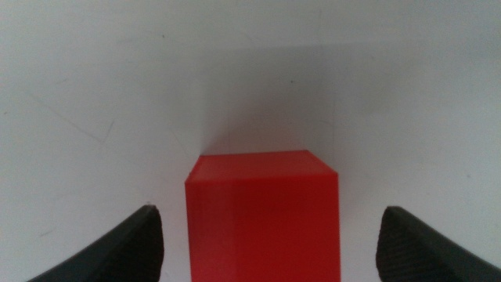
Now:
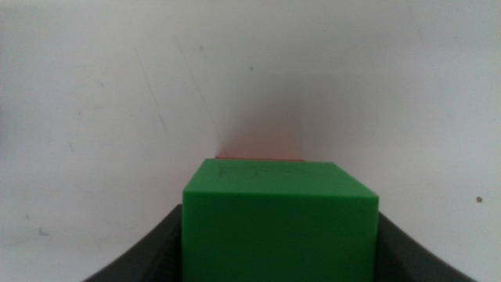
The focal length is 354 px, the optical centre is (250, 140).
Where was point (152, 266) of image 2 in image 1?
on the gripper
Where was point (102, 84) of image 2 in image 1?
out of view
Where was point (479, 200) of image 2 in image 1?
out of view
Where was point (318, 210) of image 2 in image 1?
moved
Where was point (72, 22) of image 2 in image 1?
out of view
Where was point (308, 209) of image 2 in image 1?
moved
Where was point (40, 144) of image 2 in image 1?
out of view
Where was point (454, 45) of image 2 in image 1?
out of view
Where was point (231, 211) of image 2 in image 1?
moved
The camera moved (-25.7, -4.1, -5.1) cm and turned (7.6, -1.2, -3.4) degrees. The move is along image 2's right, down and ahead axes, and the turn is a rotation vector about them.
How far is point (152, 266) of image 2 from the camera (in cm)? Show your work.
Match in image 1: it moves with the camera, so can't triangulate
Depth by eye ≈ 8.0 cm
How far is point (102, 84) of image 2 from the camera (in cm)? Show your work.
Match in image 1: out of view, so can't triangulate
Depth by eye ≈ 19.1 cm
